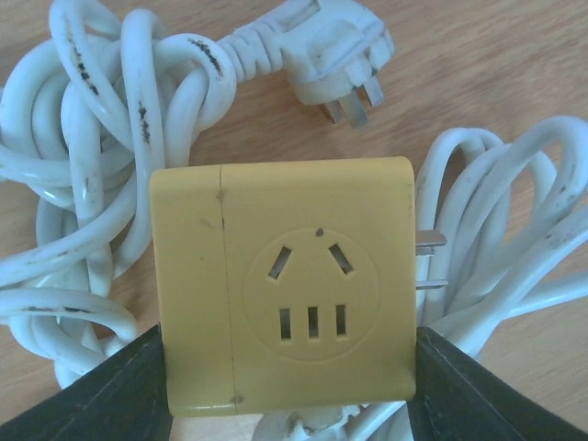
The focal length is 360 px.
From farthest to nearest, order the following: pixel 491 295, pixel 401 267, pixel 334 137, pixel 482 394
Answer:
pixel 334 137 → pixel 491 295 → pixel 401 267 → pixel 482 394

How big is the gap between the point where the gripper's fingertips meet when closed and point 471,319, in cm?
5.7

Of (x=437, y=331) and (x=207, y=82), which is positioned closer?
(x=207, y=82)

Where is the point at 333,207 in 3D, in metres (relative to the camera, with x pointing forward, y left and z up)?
(0.079, -0.009, 0.002)

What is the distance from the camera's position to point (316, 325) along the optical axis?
0.265 feet

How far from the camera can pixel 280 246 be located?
7.9 centimetres

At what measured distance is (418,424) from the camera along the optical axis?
8.6 cm

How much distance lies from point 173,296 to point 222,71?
59 millimetres

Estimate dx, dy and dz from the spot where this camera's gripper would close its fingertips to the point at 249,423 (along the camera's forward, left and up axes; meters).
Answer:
(0.050, 0.018, -0.049)

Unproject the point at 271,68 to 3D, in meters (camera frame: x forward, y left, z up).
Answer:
(0.105, 0.006, 0.044)

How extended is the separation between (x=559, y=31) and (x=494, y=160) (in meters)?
0.066

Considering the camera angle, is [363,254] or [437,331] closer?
[363,254]

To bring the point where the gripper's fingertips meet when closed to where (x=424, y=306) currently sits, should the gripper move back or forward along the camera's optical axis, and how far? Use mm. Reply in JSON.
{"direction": "forward", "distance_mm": 32}

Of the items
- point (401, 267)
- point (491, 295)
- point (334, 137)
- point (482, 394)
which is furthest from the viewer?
point (334, 137)

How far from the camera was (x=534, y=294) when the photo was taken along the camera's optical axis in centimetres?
11.1

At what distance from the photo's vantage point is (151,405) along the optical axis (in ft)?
0.258

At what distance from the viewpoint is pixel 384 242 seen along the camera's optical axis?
0.080m

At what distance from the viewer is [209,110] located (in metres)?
0.096

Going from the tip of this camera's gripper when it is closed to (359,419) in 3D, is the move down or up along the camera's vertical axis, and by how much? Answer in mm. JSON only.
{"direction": "down", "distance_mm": 37}

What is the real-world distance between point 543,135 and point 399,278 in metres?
0.067

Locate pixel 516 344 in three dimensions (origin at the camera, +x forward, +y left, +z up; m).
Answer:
(0.150, -0.094, -0.053)

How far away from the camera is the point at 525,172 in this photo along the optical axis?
0.142 meters

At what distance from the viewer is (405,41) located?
13.6 cm

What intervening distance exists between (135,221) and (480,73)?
0.136 metres

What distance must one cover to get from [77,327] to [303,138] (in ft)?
0.332

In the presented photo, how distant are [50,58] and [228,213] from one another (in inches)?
2.65
